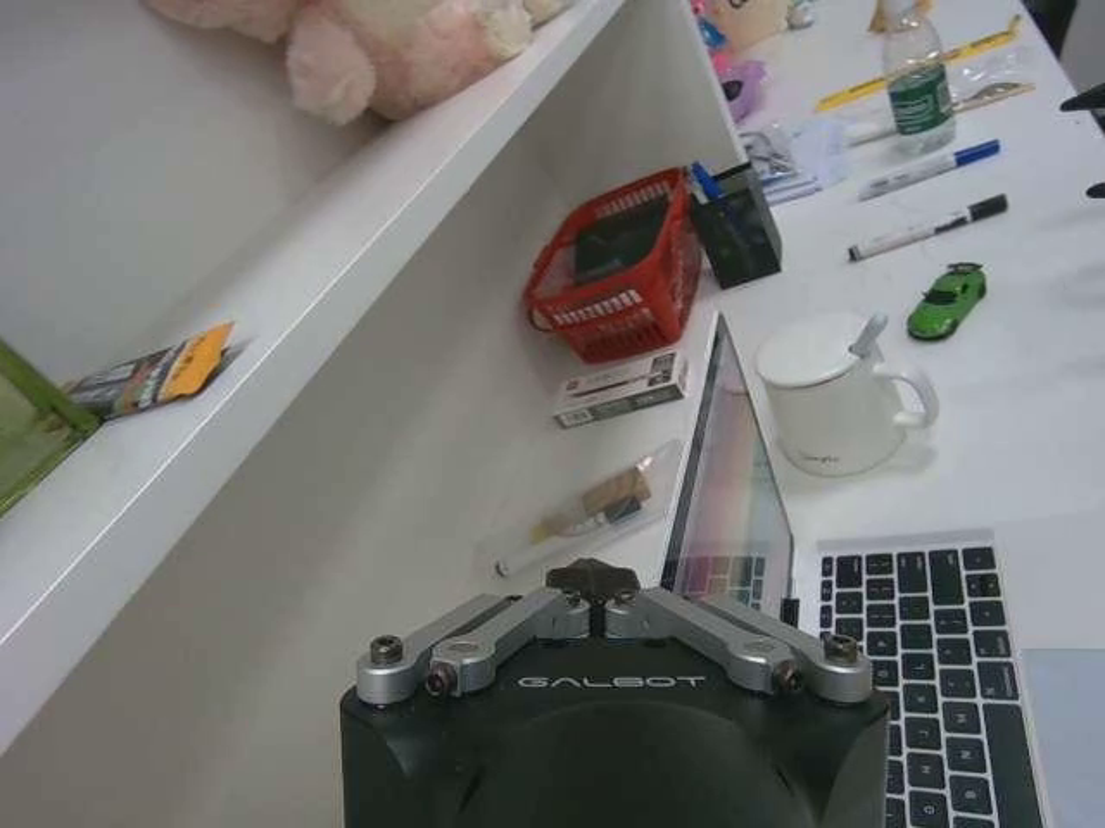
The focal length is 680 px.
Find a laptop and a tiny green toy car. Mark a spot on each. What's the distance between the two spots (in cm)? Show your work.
Laptop: pixel (919, 599), depth ~ 40.6 cm
Tiny green toy car: pixel (957, 292), depth ~ 56.7 cm
Offset in the image plane ~ 24.7 cm
Depth offset = 56.7 - 40.6 = 16.1 cm
Straight-line distance = sqrt(offset in the image plane**2 + depth offset**2) = sqrt(24.7**2 + 16.1**2) = 29.5 cm
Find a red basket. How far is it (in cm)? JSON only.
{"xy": [627, 314], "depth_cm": 73.6}
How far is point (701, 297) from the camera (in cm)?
81.2
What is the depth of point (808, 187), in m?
0.87
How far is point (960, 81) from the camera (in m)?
0.87
